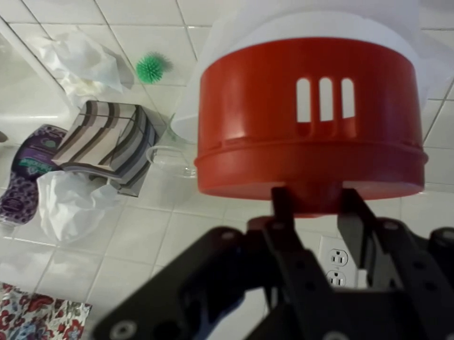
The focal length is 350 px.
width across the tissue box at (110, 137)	13.1 cm.
